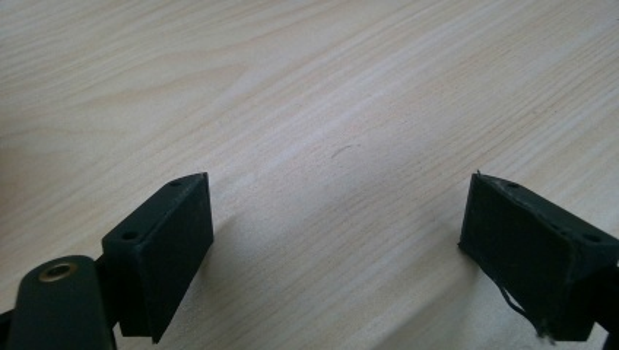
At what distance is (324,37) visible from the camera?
0.148 m

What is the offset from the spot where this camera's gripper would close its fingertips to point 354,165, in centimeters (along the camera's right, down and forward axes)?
(0.7, -1.1, 0.3)

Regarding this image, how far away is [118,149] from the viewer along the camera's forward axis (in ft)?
0.395

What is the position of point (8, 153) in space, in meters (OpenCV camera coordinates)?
(-0.115, -0.008, 0.120)

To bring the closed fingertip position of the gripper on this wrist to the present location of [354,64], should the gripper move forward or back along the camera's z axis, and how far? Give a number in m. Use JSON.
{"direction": "forward", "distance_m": 0.026}

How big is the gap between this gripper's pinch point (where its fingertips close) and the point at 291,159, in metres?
0.021

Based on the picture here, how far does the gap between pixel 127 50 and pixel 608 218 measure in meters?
0.203

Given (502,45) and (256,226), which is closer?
(256,226)

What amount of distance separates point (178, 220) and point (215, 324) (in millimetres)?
38

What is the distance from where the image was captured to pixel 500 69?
0.138 metres

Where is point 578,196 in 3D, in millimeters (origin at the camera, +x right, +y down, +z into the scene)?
(94, 7, 110)

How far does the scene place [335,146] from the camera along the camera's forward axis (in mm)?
120

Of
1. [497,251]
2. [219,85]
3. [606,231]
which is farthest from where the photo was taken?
[219,85]

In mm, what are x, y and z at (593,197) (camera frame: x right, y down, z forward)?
(99, 8, 110)

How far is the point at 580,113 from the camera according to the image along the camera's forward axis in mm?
127

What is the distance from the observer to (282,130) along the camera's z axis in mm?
124

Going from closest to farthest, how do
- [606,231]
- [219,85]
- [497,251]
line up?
[497,251], [606,231], [219,85]

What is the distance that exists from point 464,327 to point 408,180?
49mm

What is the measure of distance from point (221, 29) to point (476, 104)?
0.395 ft

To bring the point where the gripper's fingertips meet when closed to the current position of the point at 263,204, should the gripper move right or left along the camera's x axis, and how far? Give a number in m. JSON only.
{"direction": "left", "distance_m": 0.025}

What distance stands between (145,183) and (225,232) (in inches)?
1.42

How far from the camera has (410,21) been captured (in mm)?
153

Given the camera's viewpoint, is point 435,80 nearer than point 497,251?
No

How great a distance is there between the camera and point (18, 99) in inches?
5.23

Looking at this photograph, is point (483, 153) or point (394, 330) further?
point (483, 153)

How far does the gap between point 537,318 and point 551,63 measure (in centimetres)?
12.3

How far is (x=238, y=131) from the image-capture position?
4.86 inches
